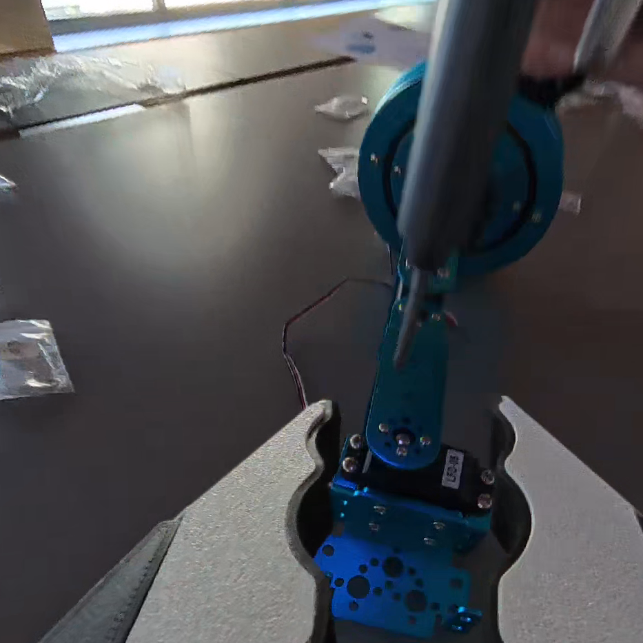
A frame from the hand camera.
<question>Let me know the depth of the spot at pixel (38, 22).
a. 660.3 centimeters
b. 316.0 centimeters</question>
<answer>b</answer>
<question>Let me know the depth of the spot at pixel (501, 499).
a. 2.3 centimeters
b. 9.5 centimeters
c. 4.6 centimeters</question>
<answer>b</answer>
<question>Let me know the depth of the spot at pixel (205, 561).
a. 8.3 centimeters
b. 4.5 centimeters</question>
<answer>a</answer>
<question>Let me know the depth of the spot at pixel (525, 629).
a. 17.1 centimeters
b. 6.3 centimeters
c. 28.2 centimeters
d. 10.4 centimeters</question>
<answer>b</answer>
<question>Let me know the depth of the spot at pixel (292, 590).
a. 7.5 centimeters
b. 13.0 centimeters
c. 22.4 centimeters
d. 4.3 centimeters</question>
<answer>a</answer>
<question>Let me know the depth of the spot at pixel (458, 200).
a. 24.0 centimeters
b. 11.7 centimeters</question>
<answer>b</answer>
